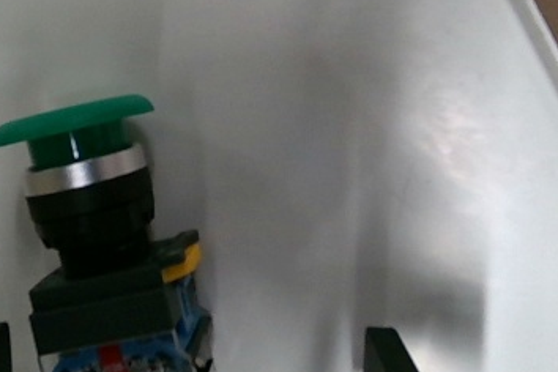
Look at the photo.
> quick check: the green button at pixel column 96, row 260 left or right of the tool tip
left
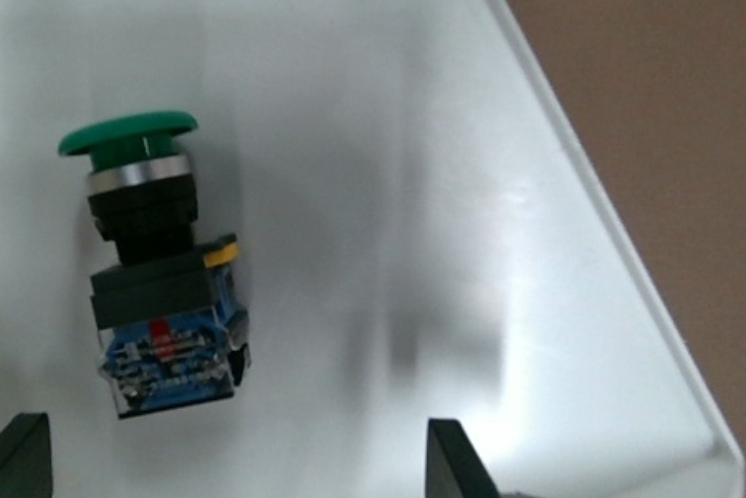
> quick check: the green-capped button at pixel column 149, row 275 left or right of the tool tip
left
